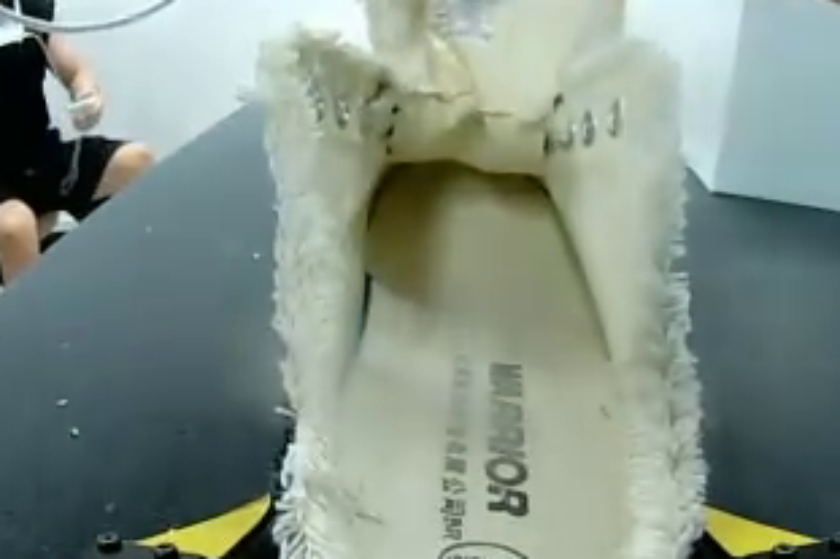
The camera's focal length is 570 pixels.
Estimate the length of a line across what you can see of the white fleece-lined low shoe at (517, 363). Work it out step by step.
Real size ≈ 7.3 cm
Edges: (286, 371), (691, 357)
Apparent size = √((691 - 286)² + (371 - 357)²) = 405 px
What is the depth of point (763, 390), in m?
0.18
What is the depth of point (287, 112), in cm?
10.5
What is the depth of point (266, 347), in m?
0.19
